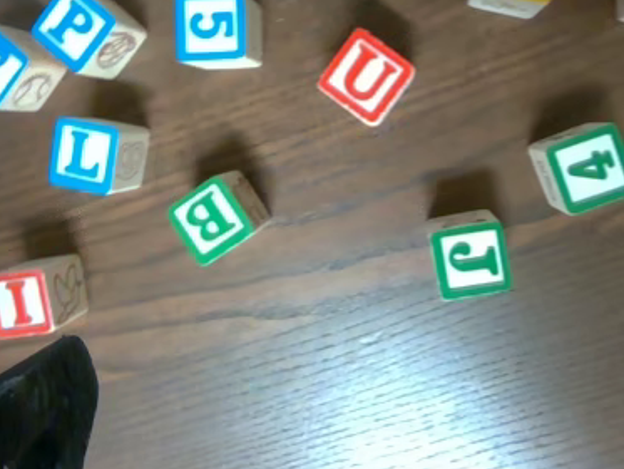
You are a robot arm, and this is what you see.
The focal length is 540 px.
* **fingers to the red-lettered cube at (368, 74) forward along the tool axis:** 15.0 centimetres.
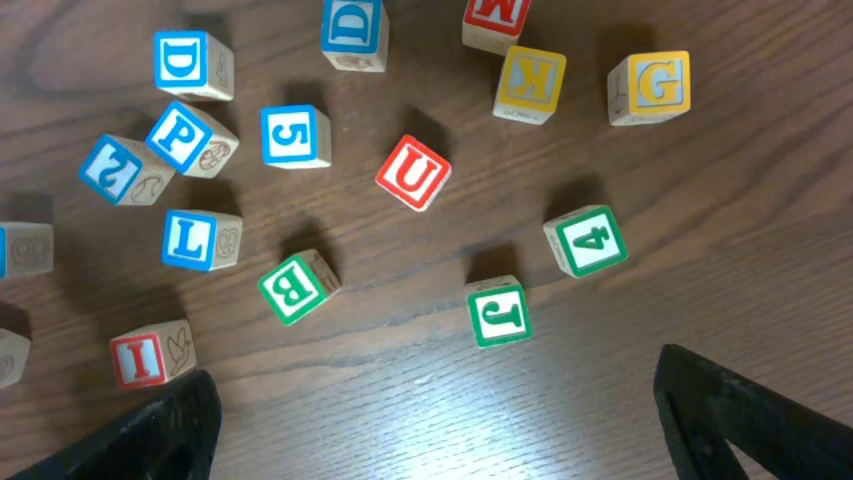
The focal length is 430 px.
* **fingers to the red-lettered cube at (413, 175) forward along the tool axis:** 14.9 centimetres.
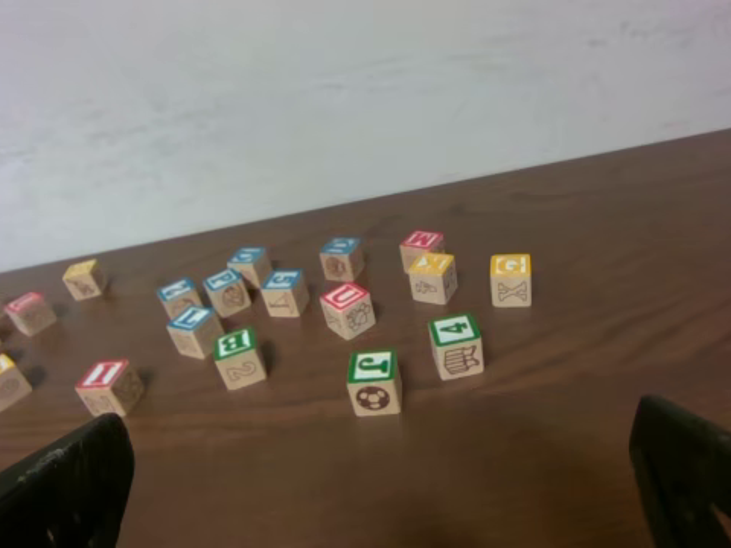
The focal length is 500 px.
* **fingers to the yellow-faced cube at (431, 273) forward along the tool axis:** 28.9 centimetres.
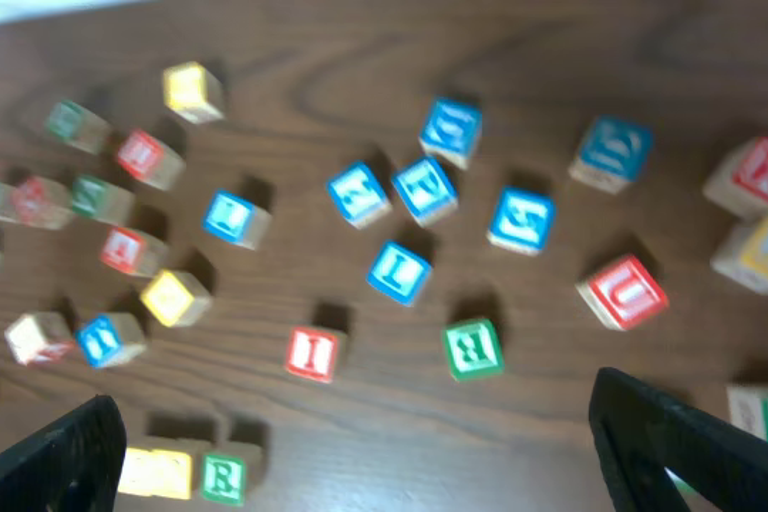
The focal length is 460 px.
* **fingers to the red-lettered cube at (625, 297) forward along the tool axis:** 15.3 centimetres.
